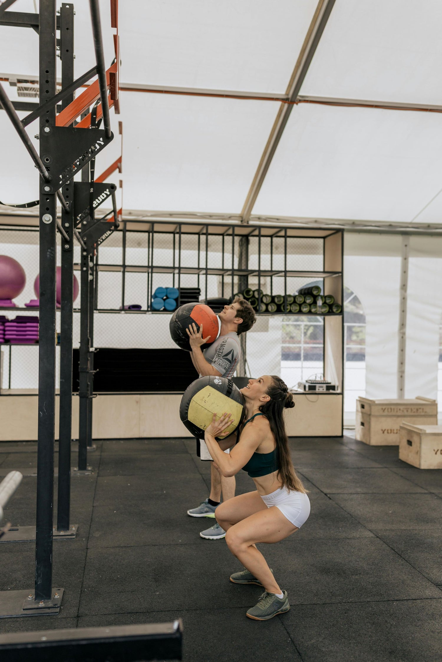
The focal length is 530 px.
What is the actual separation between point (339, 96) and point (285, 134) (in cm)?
65

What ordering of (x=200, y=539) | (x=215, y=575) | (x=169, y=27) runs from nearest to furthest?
(x=215, y=575), (x=200, y=539), (x=169, y=27)

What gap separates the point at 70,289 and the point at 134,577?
1731 mm

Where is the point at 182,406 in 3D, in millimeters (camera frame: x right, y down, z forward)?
(-187, 366, 2562)

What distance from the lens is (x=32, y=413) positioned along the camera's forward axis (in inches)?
245

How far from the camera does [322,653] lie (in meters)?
2.12

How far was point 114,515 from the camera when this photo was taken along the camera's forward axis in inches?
149

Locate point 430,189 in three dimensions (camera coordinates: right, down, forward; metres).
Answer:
(2.59, -1.75, 6.55)

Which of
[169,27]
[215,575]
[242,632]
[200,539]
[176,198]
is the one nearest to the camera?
[242,632]

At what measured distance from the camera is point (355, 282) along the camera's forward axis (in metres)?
7.11

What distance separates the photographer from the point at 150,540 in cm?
332

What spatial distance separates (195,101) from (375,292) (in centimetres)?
343

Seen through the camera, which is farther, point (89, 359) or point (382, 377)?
point (382, 377)

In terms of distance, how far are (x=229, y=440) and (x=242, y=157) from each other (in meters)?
4.15

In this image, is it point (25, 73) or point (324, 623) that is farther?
point (25, 73)

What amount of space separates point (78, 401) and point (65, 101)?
12.6 ft

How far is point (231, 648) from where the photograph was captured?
84.4 inches

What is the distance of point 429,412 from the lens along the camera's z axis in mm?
6387

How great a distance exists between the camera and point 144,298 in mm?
7023

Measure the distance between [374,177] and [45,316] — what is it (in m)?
5.02

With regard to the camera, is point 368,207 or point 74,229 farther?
point 368,207

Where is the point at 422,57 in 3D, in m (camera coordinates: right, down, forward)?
(1.90, -2.58, 5.01)

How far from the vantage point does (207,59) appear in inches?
195
